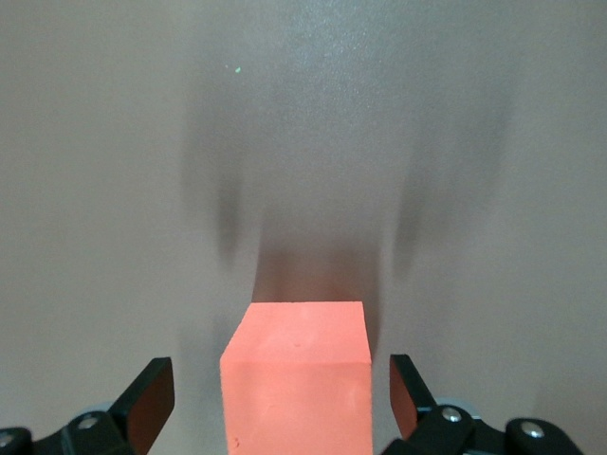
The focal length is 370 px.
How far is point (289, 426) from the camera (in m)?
0.15
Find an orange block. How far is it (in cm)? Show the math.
Position in the image: (296, 362)
Edge pixels: (221, 378), (370, 378)
Apparent size = 370 - 221 = 149 px
Physical size ~ 5.9 cm
Depth = focal length * physical size / apparent size = 370 * 5.9 / 149 = 14.7 cm
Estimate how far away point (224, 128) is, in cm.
18.7
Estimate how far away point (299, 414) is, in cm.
14.6
